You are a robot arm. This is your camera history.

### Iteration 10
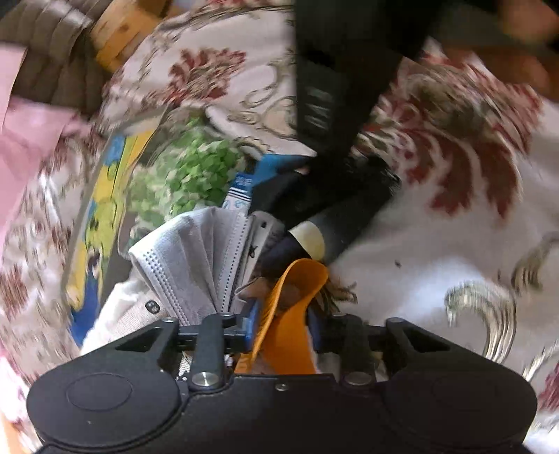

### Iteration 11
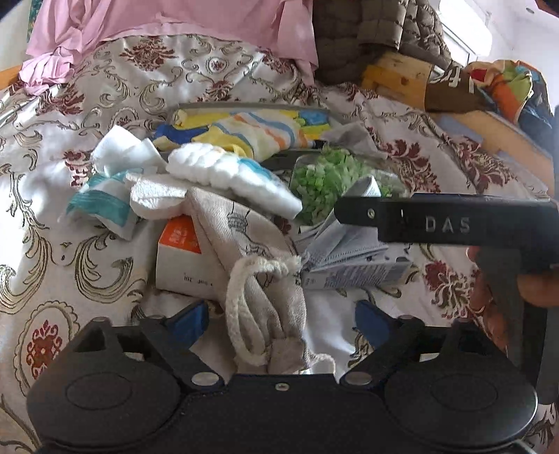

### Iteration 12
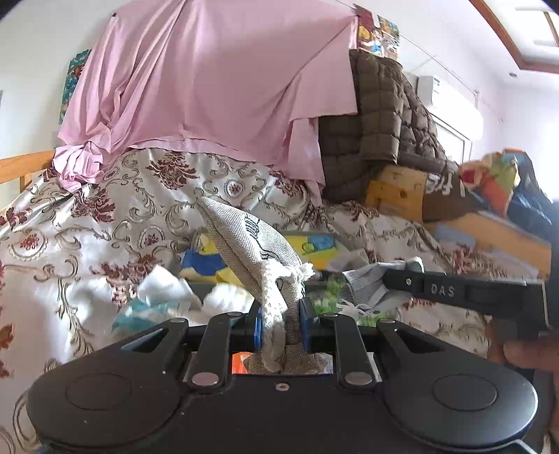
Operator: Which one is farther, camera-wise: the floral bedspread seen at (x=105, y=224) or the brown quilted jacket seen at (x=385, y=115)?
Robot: the brown quilted jacket
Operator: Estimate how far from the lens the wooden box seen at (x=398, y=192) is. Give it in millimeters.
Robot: 776 mm
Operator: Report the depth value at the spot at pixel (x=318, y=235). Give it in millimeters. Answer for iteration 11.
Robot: 196 mm
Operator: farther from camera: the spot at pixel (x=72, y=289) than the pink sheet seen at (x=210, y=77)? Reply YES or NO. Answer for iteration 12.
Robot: NO
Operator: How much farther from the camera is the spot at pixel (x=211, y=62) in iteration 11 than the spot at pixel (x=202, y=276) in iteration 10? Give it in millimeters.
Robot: 392 mm
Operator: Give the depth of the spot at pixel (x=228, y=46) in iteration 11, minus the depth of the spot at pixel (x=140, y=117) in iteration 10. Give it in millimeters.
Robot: 245 mm
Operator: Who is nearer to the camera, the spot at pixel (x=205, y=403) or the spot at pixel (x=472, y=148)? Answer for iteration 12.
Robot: the spot at pixel (x=205, y=403)
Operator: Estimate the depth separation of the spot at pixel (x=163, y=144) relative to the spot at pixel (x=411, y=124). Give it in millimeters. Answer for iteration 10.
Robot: 82 mm
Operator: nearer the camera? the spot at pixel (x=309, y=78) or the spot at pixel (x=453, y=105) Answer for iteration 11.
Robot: the spot at pixel (x=453, y=105)
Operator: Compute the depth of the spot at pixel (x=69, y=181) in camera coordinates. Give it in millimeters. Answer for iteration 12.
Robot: 525 mm
